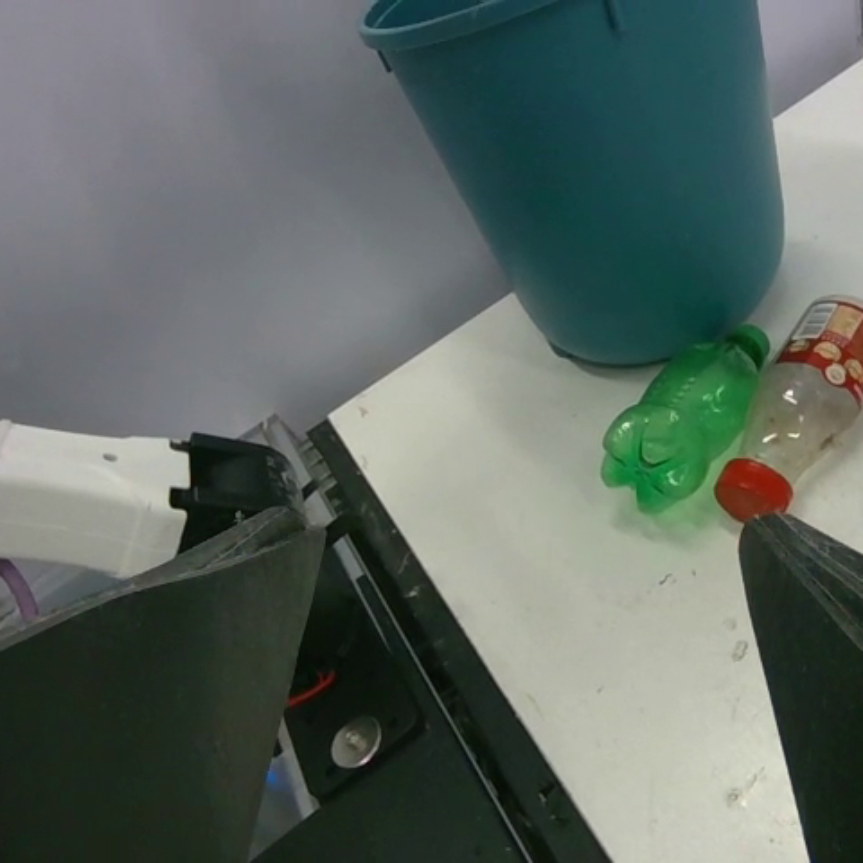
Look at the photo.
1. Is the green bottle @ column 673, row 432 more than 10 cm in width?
no
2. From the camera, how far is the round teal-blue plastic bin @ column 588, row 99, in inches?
about 15.8 in
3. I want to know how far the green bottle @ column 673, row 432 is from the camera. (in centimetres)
about 43.4 cm
